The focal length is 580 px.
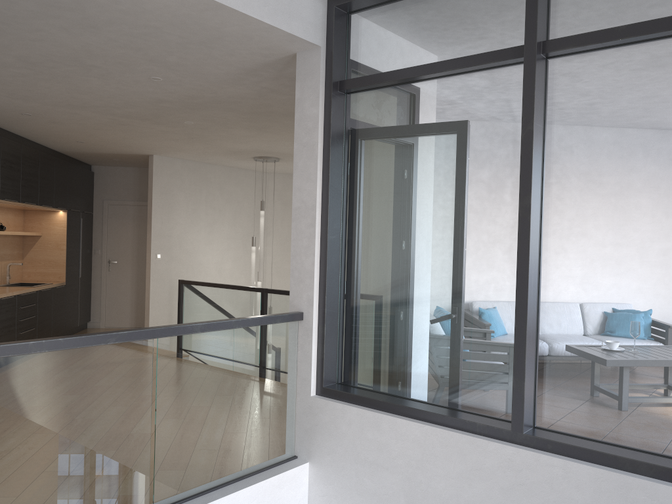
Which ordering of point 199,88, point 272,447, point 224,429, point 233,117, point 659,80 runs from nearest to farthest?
point 659,80 → point 224,429 → point 272,447 → point 199,88 → point 233,117

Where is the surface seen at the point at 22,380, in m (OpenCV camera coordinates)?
(-1.24, 0.51, 2.31)

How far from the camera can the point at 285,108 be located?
5125mm

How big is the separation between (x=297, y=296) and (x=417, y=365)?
0.85m

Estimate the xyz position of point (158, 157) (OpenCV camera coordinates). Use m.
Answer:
(-2.52, -1.35, 8.26)

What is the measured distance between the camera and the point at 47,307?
25.7 feet

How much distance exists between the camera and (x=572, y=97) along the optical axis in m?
2.72

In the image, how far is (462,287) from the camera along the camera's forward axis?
3073mm

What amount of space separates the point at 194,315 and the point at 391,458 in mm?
4666

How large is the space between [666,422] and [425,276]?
51.6 inches

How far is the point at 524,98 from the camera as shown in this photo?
8.99 ft

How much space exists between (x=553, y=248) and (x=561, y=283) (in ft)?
0.56

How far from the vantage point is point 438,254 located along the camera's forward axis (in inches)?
125

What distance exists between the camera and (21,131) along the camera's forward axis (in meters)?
6.66

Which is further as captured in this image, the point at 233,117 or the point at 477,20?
the point at 233,117

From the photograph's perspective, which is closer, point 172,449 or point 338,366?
point 172,449

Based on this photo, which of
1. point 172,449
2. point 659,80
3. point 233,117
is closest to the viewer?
point 659,80

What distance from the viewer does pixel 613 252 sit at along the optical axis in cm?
261

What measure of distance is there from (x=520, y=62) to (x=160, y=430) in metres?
2.52

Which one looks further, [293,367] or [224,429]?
[293,367]

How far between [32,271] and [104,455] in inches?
265

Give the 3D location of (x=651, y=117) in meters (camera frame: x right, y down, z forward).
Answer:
(1.36, -0.58, 2.52)

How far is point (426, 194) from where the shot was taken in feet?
10.5
